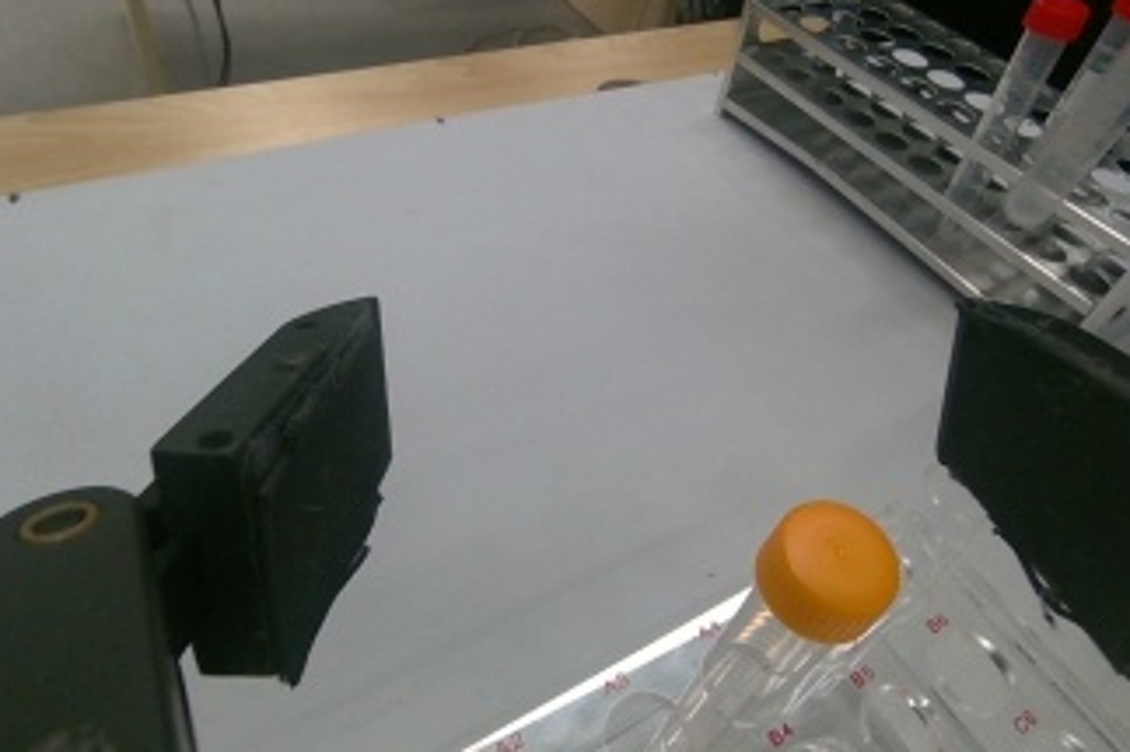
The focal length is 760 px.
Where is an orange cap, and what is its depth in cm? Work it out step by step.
Position in the image: (827, 554)
Edges: (781, 619), (875, 525)
Span in the image = sqrt((875 - 781)^2 + (619 - 525)^2) = 133 px
True span: about 2.2 cm
Depth = focal length * true span / span in the image = 760 * 2.2 / 133 = 12.6 cm
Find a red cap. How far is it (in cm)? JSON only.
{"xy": [1058, 12], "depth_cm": 29.6}
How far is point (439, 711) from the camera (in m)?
0.21
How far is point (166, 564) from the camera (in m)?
0.06
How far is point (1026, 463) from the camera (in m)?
0.09
